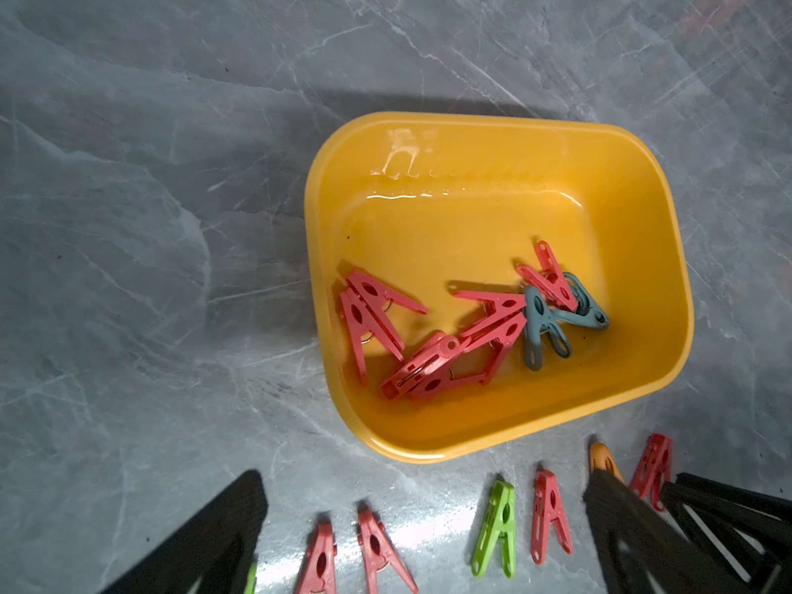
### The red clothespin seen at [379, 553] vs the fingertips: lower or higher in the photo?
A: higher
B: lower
B

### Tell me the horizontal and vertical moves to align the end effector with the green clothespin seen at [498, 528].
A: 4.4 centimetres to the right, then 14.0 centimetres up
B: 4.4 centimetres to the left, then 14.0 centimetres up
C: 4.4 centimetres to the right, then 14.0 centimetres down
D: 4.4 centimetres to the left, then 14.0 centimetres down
C

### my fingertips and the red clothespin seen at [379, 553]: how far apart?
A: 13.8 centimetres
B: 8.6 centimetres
A

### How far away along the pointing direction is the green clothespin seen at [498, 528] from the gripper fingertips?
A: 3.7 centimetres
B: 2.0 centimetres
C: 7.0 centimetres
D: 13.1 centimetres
C

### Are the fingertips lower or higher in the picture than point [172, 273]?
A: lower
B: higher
A

